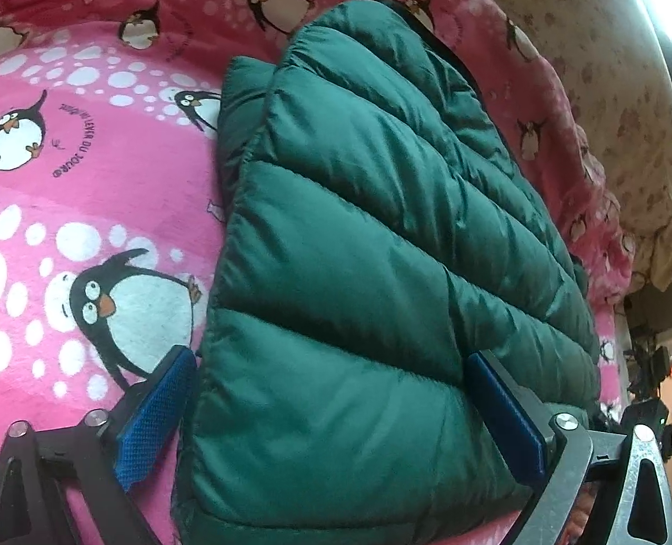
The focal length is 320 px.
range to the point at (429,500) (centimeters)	7.5
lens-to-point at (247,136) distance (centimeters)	12.7
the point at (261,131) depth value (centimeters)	8.6
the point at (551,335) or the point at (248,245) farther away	point at (551,335)
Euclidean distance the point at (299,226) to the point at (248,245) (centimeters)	1.3
